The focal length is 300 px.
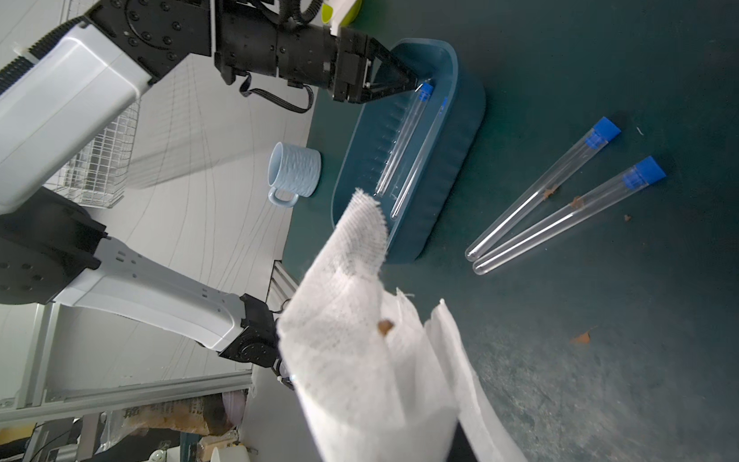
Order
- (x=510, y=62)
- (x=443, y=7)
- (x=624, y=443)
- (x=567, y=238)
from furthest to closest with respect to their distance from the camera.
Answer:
(x=443, y=7)
(x=510, y=62)
(x=567, y=238)
(x=624, y=443)

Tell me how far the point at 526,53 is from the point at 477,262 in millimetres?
199

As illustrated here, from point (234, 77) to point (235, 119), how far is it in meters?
0.463

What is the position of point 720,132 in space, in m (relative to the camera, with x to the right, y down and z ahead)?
(0.213, -0.055, 0.162)

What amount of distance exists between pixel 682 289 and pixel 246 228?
2.539 ft

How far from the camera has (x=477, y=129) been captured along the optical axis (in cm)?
31.5

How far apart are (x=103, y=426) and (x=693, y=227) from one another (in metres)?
1.006

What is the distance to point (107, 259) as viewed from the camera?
0.343m

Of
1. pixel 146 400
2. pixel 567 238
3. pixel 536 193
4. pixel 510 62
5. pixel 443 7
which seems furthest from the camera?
pixel 146 400

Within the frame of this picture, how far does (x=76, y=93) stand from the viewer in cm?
24.3

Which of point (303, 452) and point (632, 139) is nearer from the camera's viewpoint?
point (632, 139)

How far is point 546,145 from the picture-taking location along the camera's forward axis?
9.90 inches

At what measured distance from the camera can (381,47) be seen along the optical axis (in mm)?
307

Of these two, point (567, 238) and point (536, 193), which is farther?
point (536, 193)

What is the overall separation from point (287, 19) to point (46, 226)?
281 mm

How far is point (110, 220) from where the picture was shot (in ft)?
2.105

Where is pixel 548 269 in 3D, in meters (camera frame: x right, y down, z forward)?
(0.147, 0.029, 0.237)

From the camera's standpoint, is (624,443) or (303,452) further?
(303,452)

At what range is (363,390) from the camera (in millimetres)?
73

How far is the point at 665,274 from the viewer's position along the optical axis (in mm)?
177

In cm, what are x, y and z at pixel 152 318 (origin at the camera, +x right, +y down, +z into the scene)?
(-25.8, 9.7, 38.7)

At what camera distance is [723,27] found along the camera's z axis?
166mm

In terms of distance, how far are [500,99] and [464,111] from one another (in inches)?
1.91
